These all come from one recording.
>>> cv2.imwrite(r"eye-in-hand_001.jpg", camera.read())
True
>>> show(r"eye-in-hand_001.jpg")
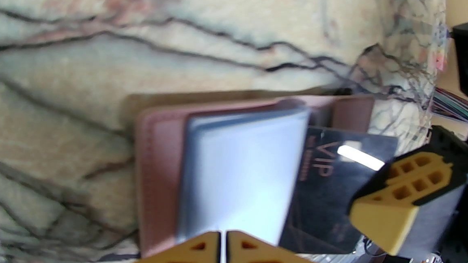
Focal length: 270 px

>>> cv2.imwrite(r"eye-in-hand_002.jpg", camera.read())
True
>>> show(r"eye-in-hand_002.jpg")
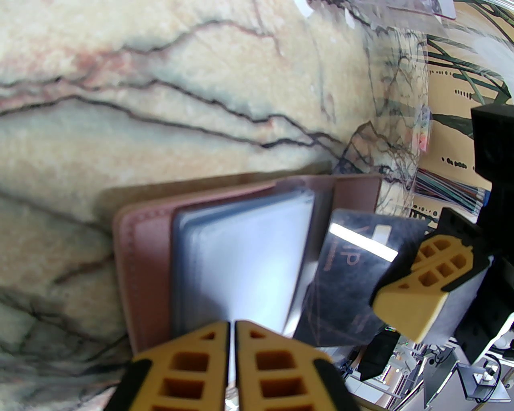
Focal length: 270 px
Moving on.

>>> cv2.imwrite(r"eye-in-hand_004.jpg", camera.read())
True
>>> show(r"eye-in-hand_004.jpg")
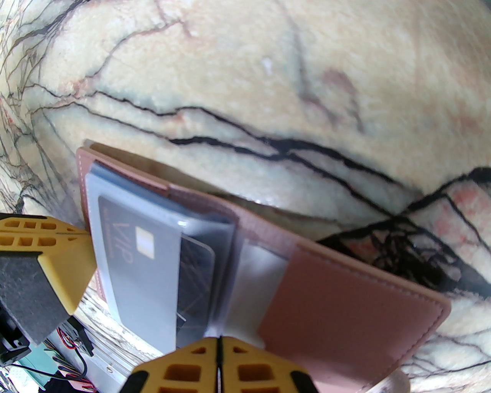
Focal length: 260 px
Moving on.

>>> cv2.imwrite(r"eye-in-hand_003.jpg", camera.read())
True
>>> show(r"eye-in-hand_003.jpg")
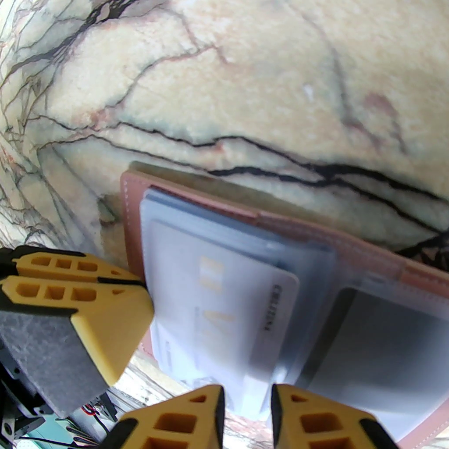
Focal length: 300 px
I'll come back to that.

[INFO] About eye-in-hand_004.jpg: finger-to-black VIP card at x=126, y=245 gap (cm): 5
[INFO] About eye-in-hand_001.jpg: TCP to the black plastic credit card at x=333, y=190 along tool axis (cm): 3
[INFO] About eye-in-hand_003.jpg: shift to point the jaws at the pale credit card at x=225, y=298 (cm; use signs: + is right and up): [-1, 2]
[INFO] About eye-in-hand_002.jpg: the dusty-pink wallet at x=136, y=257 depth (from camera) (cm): 6
